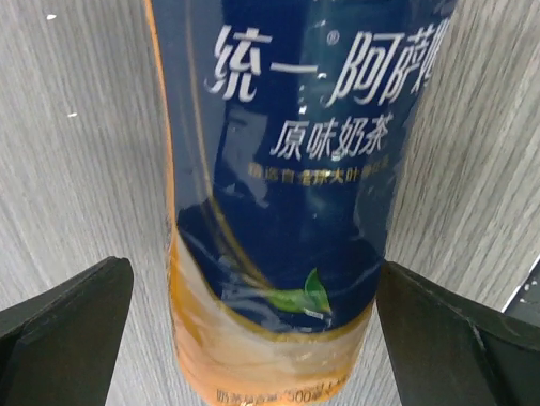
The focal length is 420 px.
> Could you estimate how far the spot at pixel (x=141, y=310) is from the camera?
It's 22.7 cm away.
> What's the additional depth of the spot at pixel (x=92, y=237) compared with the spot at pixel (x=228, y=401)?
It's 7.7 cm farther away.
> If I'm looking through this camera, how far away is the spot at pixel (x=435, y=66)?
About 11.6 cm.
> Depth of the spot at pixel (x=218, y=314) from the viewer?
Approximately 10.4 cm.
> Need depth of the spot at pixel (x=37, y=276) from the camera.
Its depth is about 23.1 cm.
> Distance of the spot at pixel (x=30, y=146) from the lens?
Roughly 17.0 cm from the viewpoint.
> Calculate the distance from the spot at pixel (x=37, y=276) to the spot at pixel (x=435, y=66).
I get 22.4 cm.
